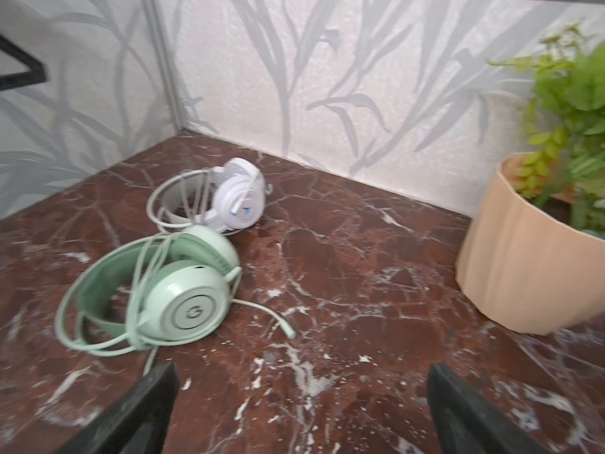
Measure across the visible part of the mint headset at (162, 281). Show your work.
Physical size: about 15.6 cm
Edges: (152, 236), (178, 345)
Size in pixels = sqrt((178 - 152)^2 + (345 - 236)^2) = 112 px
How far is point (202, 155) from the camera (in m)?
0.706
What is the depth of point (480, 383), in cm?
32.4
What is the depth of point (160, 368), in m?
0.087
